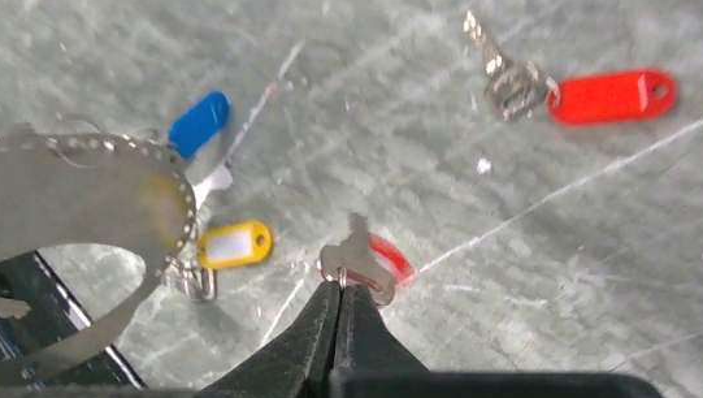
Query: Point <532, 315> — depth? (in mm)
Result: 246
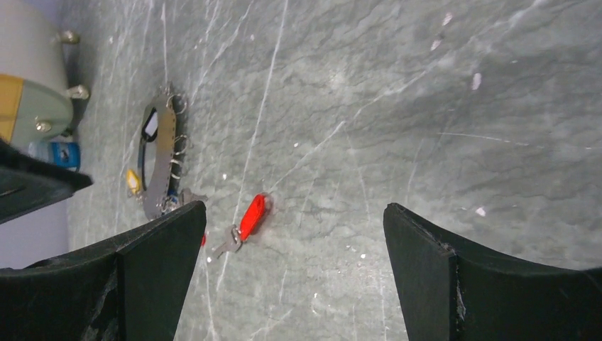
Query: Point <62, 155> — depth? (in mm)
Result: 598
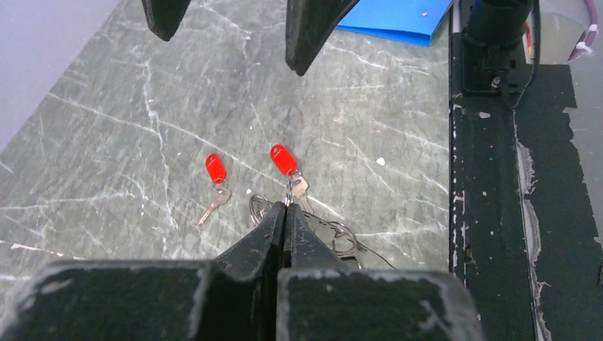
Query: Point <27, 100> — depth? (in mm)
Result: 559
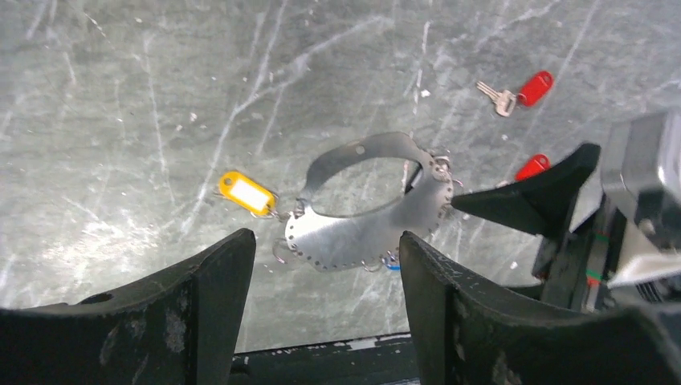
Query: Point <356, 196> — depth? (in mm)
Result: 326
